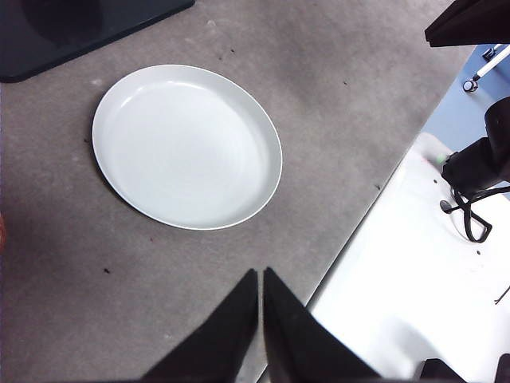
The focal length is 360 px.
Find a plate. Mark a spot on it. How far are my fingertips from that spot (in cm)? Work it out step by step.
Where the fingertips would meet: pixel (263, 278), depth ≈ 12.3 cm
Plate: pixel (188, 149), depth ≈ 36.9 cm
Ahead = object depth - fingertip depth = 36.9 - 12.3 = 24.6 cm
Right of the fingertips ≈ -7.5 cm
Down from the fingertips ≈ -7.3 cm
Distance = √(ahead² + right² + down²) = √(24.6² + (-7.5)² + (-7.3)²) = 26.7 cm
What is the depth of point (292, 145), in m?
0.430
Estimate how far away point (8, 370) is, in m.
0.245
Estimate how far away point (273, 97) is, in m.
0.451
